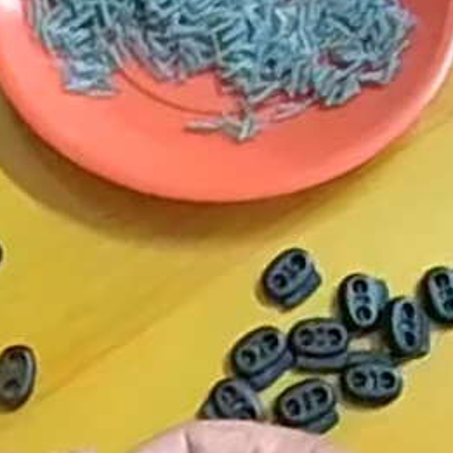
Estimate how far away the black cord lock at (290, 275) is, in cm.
43.2
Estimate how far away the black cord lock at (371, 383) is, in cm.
41.3
